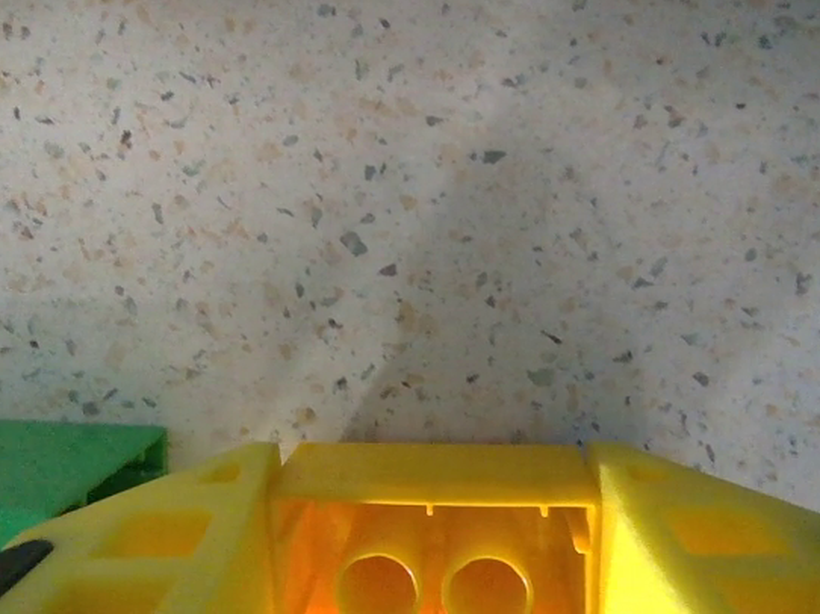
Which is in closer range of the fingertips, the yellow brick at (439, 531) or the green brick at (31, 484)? The yellow brick
